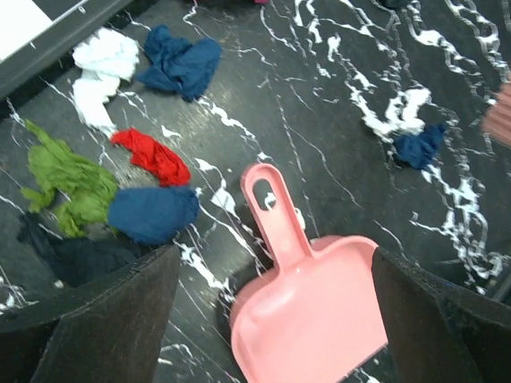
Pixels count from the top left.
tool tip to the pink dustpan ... 16.0 centimetres
